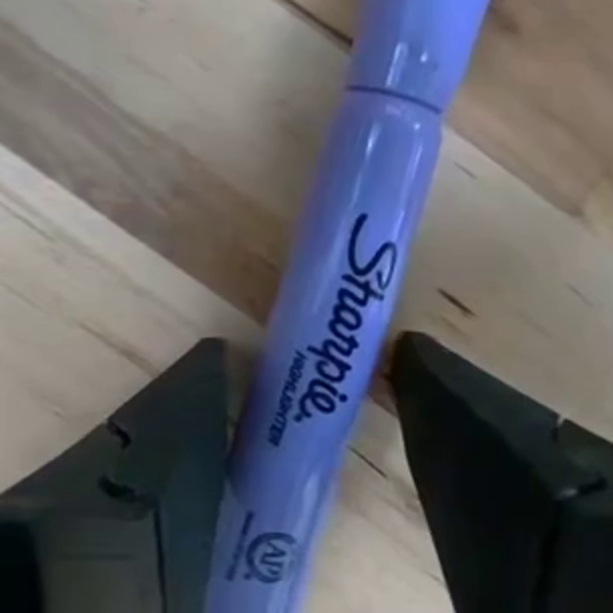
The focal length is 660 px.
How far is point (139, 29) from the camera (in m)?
0.07
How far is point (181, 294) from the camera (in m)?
0.08
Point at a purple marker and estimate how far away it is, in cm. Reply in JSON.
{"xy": [362, 300], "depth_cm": 7.5}
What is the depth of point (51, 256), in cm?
7.7
